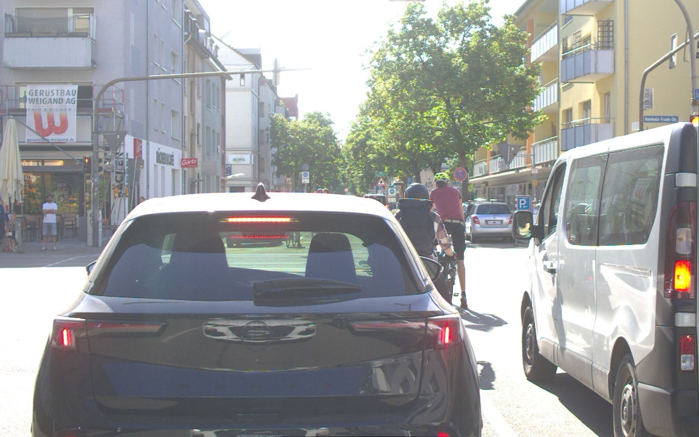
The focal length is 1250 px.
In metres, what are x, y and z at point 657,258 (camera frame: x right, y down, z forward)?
(1.62, 0.23, 6.53)

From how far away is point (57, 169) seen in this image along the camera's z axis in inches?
1753

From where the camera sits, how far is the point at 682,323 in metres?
6.16

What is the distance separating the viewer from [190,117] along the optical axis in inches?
2457

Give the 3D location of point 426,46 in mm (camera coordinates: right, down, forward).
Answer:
(3501, -7340, 55091)

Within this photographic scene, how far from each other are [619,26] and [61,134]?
22.3 metres

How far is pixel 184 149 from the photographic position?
59.8 m

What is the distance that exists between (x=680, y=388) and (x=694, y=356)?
18 centimetres

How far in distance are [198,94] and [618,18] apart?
25246 mm

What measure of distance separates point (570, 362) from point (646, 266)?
255 centimetres

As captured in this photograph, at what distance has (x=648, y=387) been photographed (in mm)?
6718

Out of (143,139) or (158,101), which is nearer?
(143,139)

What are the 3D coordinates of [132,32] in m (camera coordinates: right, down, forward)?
(-8.05, -6.76, 46.85)

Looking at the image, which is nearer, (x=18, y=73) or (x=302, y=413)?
(x=302, y=413)

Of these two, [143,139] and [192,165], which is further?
[192,165]

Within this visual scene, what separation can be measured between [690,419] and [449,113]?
55370mm

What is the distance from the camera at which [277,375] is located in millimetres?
4600

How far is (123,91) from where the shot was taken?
46823 millimetres

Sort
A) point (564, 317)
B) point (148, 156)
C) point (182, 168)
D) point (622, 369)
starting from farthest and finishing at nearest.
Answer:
1. point (182, 168)
2. point (148, 156)
3. point (564, 317)
4. point (622, 369)

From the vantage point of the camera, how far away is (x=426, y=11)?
56154 mm

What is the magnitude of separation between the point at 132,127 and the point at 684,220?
41883mm

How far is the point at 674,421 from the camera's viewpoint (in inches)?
251

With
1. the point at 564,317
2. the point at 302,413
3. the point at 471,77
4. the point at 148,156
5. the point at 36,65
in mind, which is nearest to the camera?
the point at 302,413
